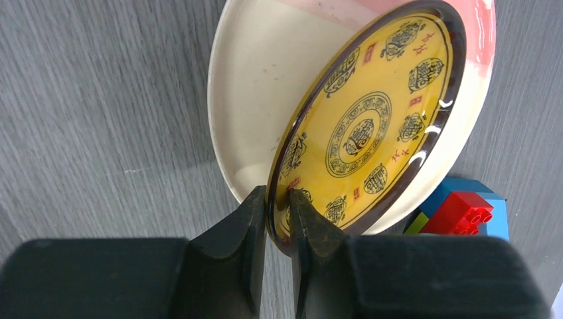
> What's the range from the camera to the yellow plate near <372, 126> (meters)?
0.169 meters
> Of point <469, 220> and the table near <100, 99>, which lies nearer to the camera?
The table near <100, 99>
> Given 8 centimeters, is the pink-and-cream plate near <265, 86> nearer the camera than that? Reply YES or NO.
NO
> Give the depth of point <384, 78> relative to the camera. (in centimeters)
15.3 centimeters
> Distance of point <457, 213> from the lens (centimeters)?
22.0 centimeters
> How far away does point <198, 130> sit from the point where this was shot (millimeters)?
154 millimeters
